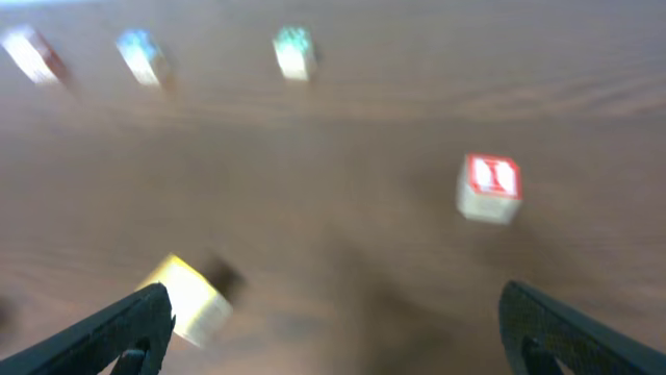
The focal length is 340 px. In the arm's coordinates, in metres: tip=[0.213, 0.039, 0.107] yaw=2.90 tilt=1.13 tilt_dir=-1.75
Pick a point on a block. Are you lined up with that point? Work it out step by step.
Block: pixel (489, 199)
Spot straight below the gripper: below the picture
Gap right in the picture ≈ 0.090 m
Gap up in the picture ≈ 0.099 m
Picture right, in the arm's axes = (cos(yaw), sin(yaw)) = (cos(2.90), sin(2.90)) = (-0.971, 0.239)
Picture up, in the arm's axes = (-sin(yaw), cos(yaw)) = (-0.239, -0.971)
Move = gap right * picture right + gap up * picture up = 0.090 * (-0.971, 0.239) + 0.099 * (-0.239, -0.971) = (-0.111, -0.075) m
Goal = tip + move = (0.213, 0.039) + (-0.111, -0.075) = (0.102, -0.036) m
Length of the move = sqrt((-0.111)^2 + (-0.075)^2) = 0.134 m
Lined up (within 0.02 m)? 0.134 >= 0.02, so no
